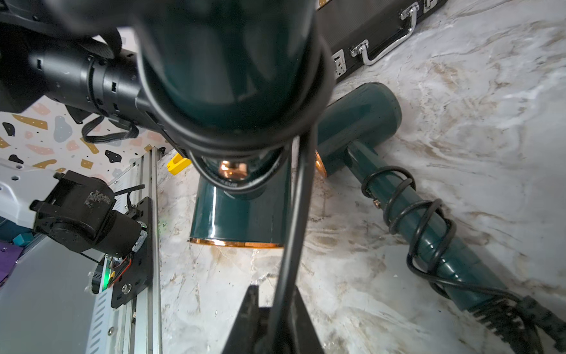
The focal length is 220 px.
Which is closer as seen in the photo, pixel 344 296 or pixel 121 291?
pixel 344 296

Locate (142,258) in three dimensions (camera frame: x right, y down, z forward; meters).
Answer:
(-0.234, 0.126, 0.349)

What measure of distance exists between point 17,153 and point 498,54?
951 mm

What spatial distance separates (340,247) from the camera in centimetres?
24.1

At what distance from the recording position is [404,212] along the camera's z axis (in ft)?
0.63

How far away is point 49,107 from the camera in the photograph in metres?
0.47

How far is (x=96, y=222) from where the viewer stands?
29.9 centimetres

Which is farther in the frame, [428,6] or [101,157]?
[101,157]

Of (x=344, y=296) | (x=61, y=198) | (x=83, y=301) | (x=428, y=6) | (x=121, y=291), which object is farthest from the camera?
(x=428, y=6)

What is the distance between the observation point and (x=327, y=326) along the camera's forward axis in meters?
0.21

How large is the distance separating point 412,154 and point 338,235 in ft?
0.43

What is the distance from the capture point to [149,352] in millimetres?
262

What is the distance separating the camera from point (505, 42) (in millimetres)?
307

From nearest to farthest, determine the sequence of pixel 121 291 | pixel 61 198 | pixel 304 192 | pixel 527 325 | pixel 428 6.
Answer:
pixel 304 192, pixel 527 325, pixel 61 198, pixel 121 291, pixel 428 6

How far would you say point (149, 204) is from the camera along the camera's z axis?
44.0 cm

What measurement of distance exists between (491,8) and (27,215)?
71.7cm

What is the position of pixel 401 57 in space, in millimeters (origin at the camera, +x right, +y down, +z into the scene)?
(204, -192, 380)

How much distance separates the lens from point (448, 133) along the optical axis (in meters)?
0.27

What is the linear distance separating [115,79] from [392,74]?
383mm

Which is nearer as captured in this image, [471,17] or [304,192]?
[304,192]

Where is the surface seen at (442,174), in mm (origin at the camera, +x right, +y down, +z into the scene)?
(173, -3, 243)

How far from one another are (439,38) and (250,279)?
457mm

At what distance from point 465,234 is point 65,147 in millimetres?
801
